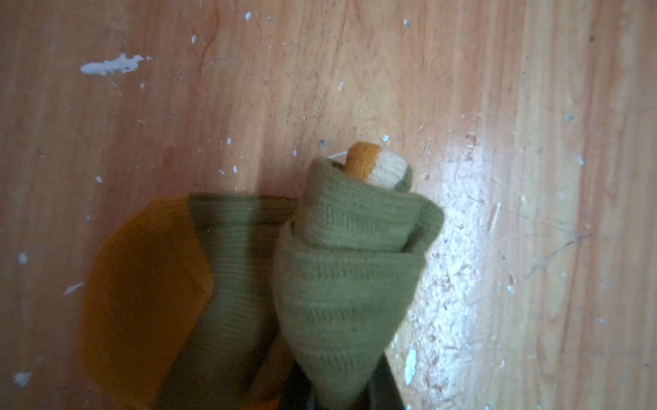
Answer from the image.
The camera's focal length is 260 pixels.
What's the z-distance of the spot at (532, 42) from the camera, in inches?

Roughly 4.6in from the viewpoint.

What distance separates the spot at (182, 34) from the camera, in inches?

Close to 4.6in.

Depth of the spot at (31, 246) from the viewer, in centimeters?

Estimated at 12.0cm.

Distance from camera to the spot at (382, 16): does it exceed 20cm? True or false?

false

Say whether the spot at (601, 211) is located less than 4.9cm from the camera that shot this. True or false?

false

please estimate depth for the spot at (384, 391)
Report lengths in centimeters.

The spot at (384, 391) sits about 6.6cm away.

